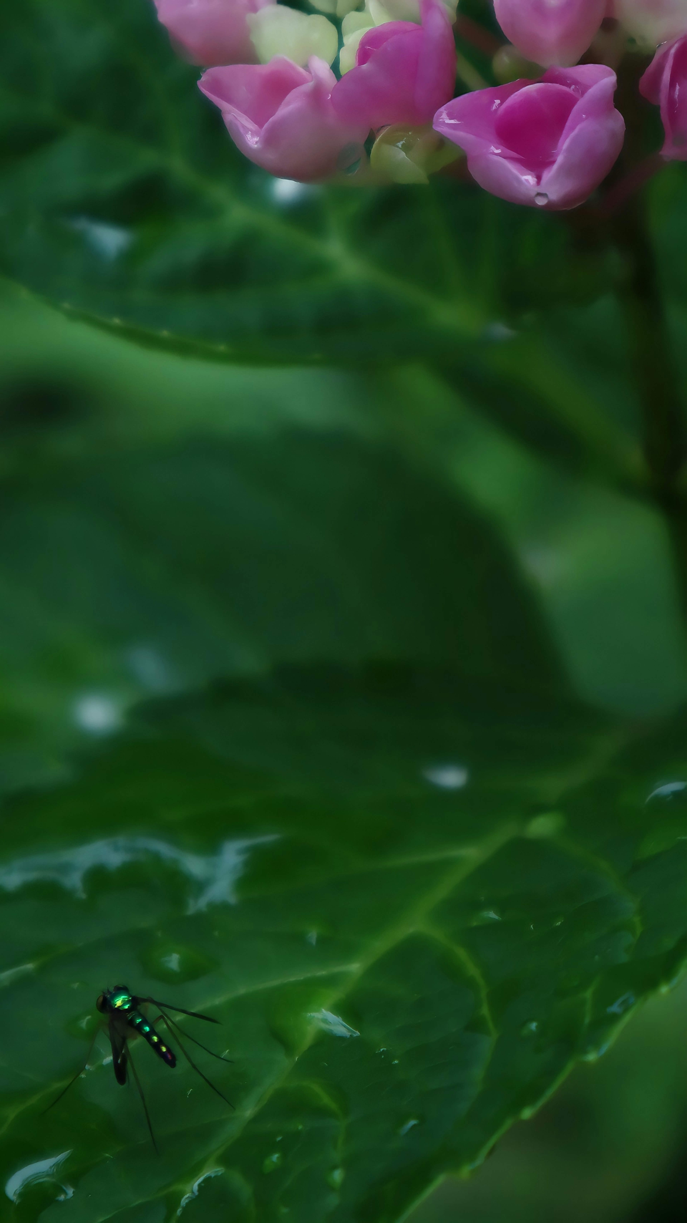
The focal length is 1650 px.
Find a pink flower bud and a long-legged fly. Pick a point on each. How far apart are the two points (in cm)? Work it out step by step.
Pink flower bud: pixel (539, 135), depth ≈ 9.4 cm
Long-legged fly: pixel (138, 1025), depth ≈ 9.8 cm
Gap in the image plane ≈ 5.7 cm
Depth gap = 9.8 - 9.4 = 0.4 cm
Total distance = √(gap in the image plane² + depth gap²) = √(5.7² + 0.4²) = 5.7 cm
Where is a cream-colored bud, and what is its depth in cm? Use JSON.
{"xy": [411, 153], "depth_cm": 9.8}
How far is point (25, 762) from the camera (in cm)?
12.2
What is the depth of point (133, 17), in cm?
11.7
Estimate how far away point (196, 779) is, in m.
0.116
